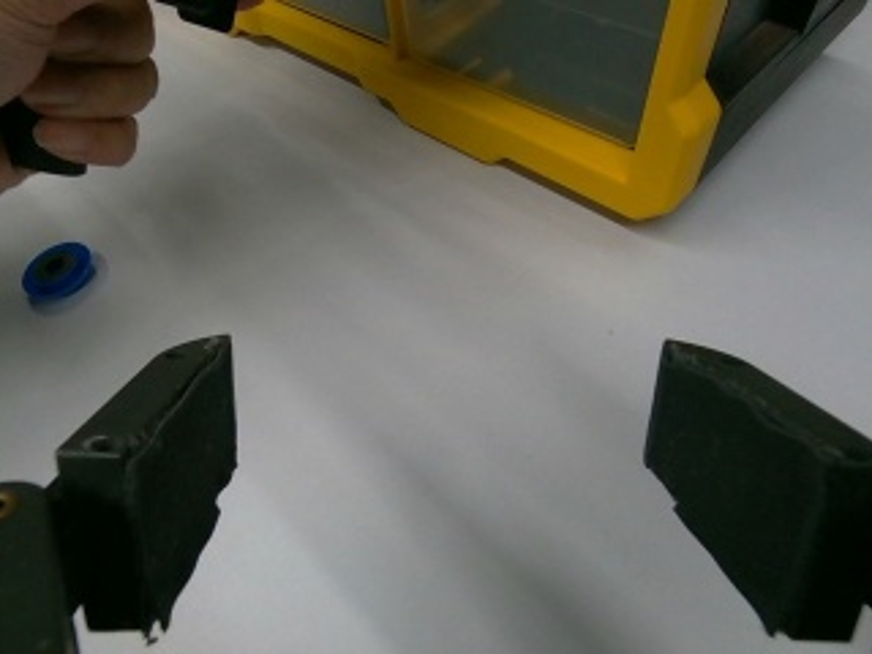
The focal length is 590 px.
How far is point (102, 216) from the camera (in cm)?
26.5
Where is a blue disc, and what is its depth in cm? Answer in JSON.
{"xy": [61, 271], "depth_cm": 24.1}
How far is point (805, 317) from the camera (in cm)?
18.4
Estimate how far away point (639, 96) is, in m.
0.187
